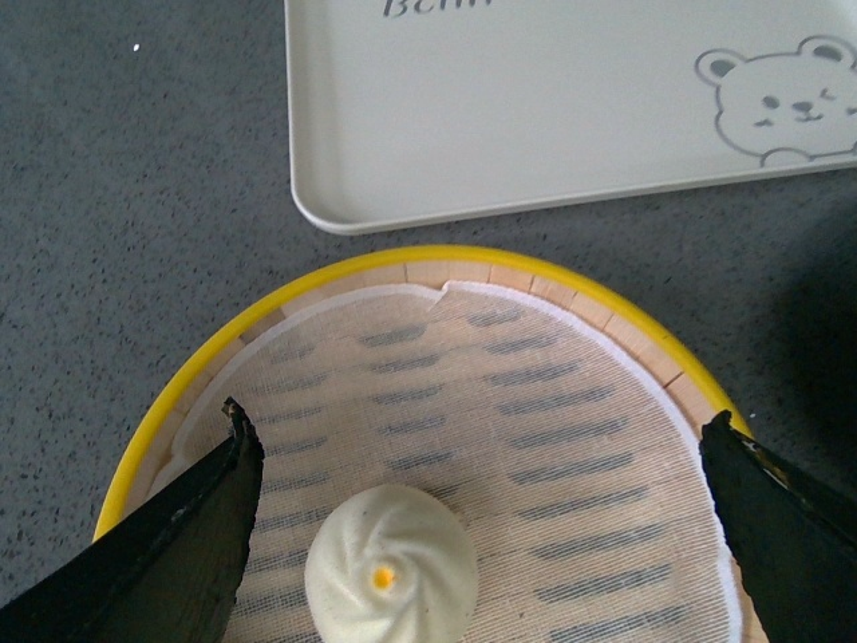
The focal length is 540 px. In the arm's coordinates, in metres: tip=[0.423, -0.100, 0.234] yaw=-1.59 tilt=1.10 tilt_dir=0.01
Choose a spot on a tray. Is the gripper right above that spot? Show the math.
Tray: at (442, 126)
Spot straight below the gripper: (463, 544)
Error right in the picture ≈ -0.008 m
Error up in the picture ≈ 0.247 m
Picture right, in the arm's axes = (cos(yaw), sin(yaw)) = (cos(-1.59), sin(-1.59)) = (-0.019, -1.000)
Picture up, in the arm's axes = (-sin(yaw), cos(yaw)) = (1.000, -0.019)
Move = error right × picture right + error up × picture up = -0.008 × (-0.019, -1.000) + 0.247 × (1.000, -0.019) = (0.247, 0.003) m
Target = tip + move = (0.423, -0.100) + (0.247, 0.003) = (0.670, -0.097) m
Length of the move = √(0.247² + 0.003²) = 0.247 m
Lined up (within 0.02 m)? 0.247 ≥ 0.02, so no
